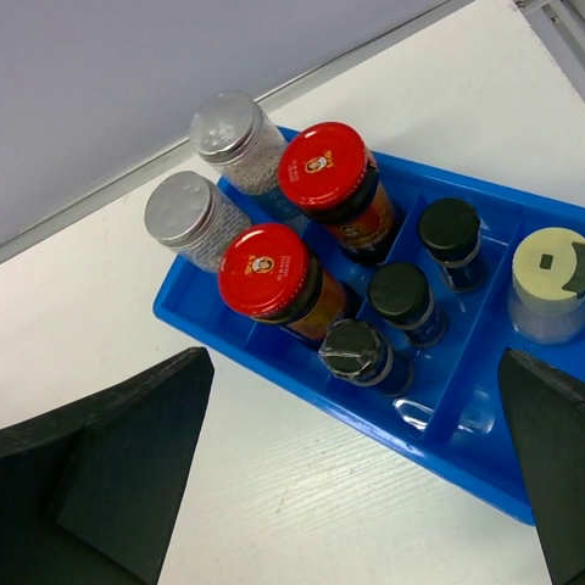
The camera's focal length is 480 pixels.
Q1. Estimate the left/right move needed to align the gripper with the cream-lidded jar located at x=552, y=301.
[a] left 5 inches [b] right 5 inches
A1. b

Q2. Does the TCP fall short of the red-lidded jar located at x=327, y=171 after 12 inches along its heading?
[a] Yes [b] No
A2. b

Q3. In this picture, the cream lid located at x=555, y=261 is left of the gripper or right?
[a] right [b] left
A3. a

